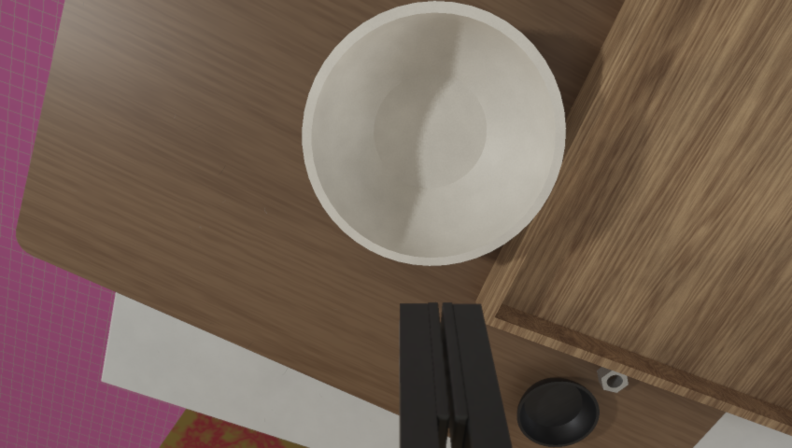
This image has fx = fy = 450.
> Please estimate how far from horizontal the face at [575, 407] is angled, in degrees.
1
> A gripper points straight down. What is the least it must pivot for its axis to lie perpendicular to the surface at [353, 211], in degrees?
75
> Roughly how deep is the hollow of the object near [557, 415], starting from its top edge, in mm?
11
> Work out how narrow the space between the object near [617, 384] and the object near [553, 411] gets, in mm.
8
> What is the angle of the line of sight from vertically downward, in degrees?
19
